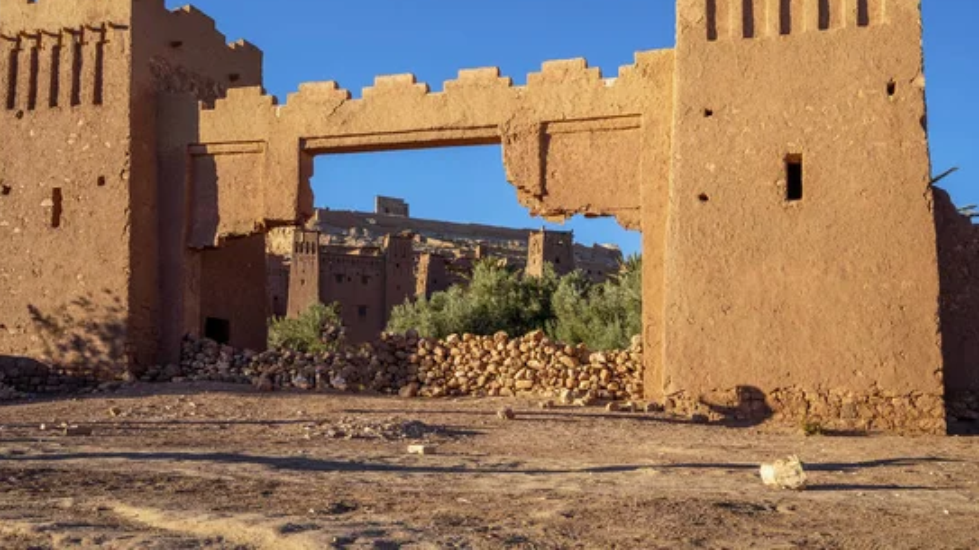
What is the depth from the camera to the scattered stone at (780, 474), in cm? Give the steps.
Edge pixels: (759, 473), (806, 473)
Real span across the view ~ 30.8 cm
Span in the image = 806 - 759 = 47 px
Focal length ~ 1120 px
Depth = focal length * real span / span in the image = 1120 * 30.8 / 47 = 734.0 cm
